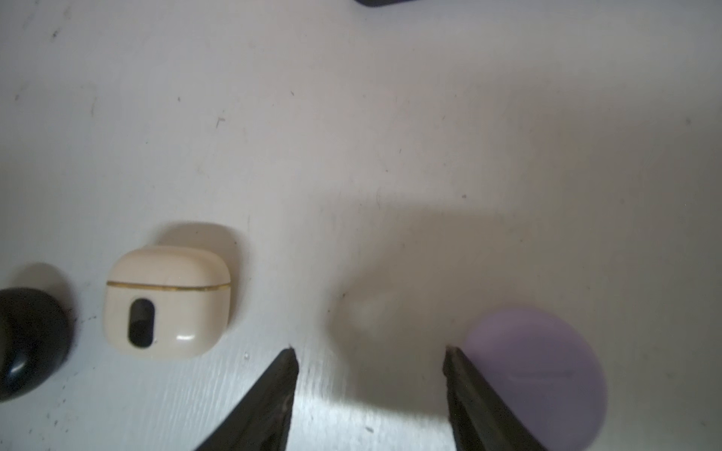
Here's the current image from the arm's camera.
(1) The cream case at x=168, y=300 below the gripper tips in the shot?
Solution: No.
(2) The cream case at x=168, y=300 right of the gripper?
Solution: No.
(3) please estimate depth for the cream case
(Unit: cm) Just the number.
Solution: 10.3
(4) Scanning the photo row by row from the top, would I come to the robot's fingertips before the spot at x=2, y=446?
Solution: Yes.
